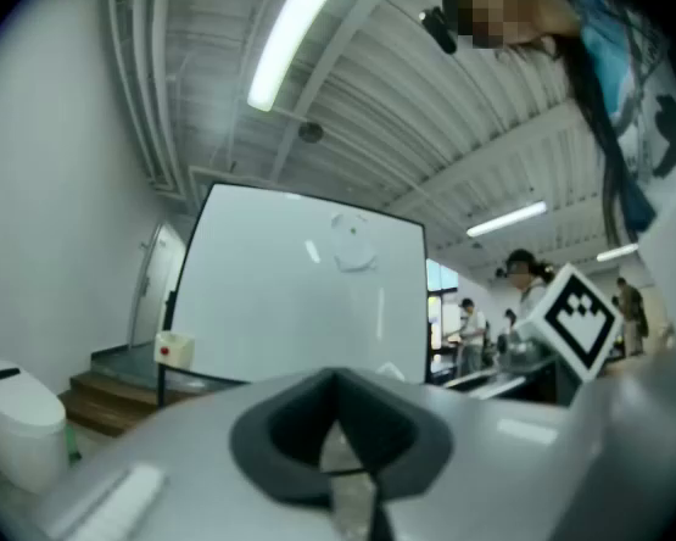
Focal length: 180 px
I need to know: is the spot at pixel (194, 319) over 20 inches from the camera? Yes.
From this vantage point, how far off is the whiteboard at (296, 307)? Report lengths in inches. ~28.8 inches.
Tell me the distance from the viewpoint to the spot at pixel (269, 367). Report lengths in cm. ~64.0 centimetres.
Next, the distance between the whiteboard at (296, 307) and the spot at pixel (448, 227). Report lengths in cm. ~316.8 centimetres.
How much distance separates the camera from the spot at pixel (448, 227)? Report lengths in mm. ~2916 millimetres.
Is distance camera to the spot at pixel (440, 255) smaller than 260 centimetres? No.
